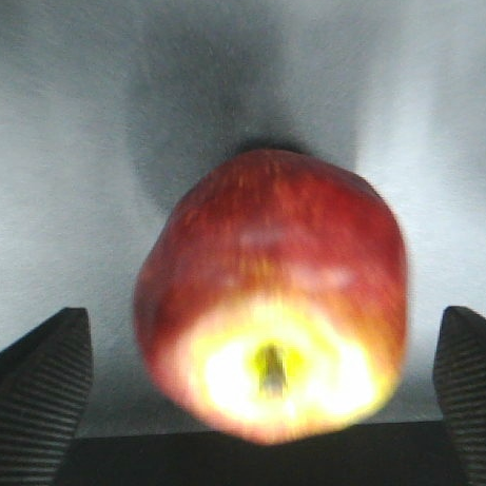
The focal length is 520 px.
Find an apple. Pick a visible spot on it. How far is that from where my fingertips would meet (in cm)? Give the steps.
Where the fingertips would meet: at (261, 349), depth ~ 12.0 cm
Apple: at (271, 288), depth ~ 11.1 cm
Forward = object depth - fingertip depth = 11.1 - 12.0 = -0.9 cm
Right of the fingertips ~ 0.2 cm
Down from the fingertips ~ -1.5 cm
Total distance = sqrt(forward**2 + right**2 + down**2) = sqrt((-0.9)**2 + 0.2**2 + (-1.5)**2) = 1.8 cm
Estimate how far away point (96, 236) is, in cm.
19.2
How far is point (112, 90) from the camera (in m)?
0.170
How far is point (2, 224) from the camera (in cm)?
19.0
